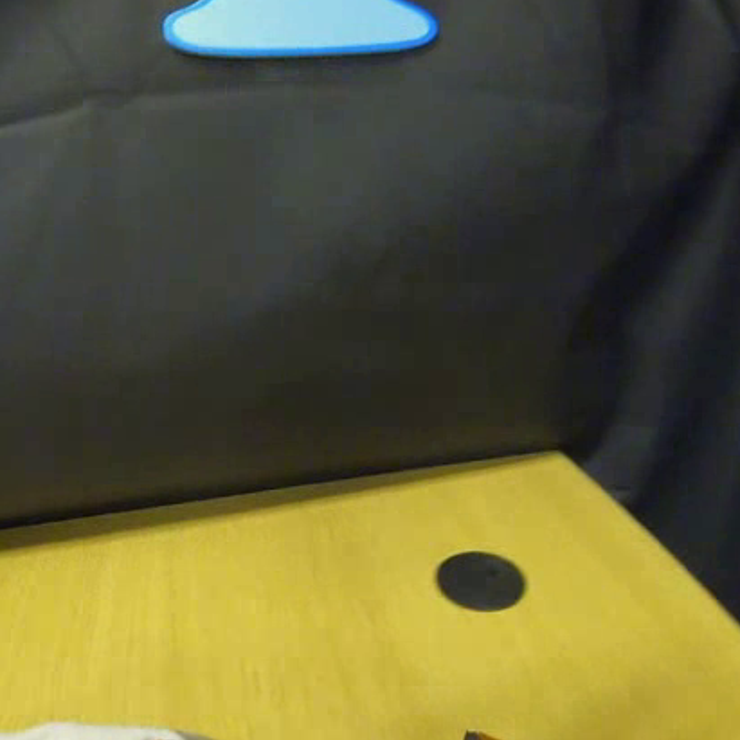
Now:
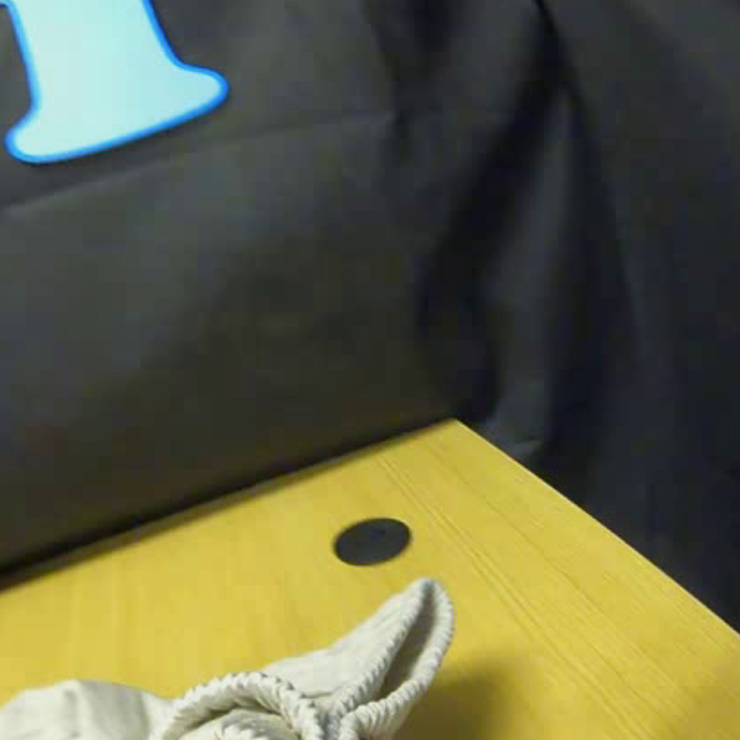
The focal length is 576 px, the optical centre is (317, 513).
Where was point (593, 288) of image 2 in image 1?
[711, 343]
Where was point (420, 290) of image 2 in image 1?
[566, 306]
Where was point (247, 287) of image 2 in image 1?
[409, 256]
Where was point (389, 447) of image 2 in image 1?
[490, 470]
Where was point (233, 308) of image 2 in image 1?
[386, 277]
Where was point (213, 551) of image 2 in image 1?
[287, 559]
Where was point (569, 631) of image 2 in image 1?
[694, 718]
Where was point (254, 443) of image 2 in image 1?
[351, 436]
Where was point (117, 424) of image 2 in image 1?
[207, 384]
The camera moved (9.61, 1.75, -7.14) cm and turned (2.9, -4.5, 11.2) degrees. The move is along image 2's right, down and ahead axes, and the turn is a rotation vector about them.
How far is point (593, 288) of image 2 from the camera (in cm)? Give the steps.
In image 1: (711, 343)
Lens distortion: too large to triangulate
Depth by eye ≈ 49.4 cm
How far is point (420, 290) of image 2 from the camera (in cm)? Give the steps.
In image 1: (566, 306)
Lens distortion: too large to triangulate
Depth by eye ≈ 45.2 cm
